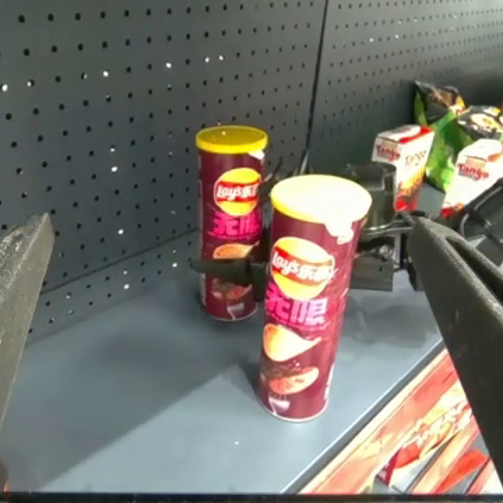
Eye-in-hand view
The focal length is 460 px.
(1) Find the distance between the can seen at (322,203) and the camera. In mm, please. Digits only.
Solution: 340
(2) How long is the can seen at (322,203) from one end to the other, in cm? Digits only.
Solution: 21.8
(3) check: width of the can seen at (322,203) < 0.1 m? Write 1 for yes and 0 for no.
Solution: 1
